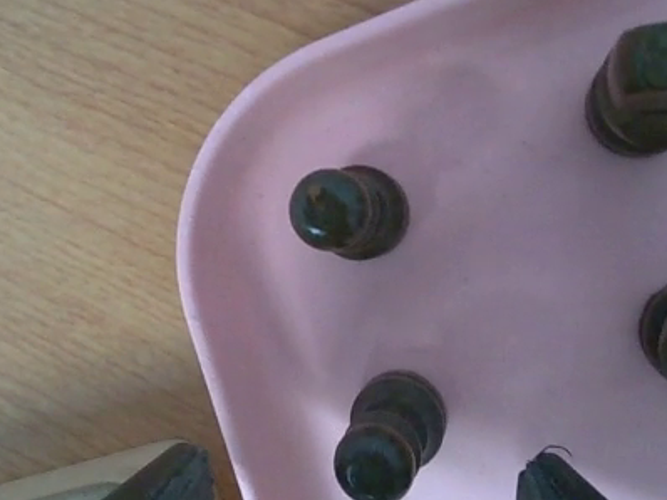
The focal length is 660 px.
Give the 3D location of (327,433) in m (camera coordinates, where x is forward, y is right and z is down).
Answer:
(0.114, -0.001, 0.032)

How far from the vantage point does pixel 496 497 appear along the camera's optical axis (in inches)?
4.23

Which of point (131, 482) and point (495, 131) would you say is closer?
point (131, 482)

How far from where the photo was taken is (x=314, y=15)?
0.376 ft

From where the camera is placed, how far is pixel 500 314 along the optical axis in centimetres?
10.6

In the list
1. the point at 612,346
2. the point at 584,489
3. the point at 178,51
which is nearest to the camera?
the point at 584,489

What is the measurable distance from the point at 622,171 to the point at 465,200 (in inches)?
0.97

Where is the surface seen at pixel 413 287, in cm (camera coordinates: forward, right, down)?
(11.0, 1.3, 0.6)

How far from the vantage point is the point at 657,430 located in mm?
100

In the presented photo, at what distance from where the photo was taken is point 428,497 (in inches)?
4.35

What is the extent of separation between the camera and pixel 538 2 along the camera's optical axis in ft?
0.320

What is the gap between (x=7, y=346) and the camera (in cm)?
13.4

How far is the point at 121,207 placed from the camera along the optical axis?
0.126 meters

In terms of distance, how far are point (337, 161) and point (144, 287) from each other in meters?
0.045

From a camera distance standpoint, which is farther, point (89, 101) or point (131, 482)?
point (89, 101)

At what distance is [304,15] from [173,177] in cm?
3.8

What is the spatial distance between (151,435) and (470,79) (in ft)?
0.287

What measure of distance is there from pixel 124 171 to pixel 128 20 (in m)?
0.028

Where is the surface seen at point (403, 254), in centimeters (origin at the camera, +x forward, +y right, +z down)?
(11.0, 1.2, 0.1)

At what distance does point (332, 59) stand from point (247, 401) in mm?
57

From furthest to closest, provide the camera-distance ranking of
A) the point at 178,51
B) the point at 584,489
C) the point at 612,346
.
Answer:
the point at 178,51 > the point at 612,346 > the point at 584,489

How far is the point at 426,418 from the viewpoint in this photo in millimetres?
102

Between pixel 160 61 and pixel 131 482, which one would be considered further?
pixel 160 61
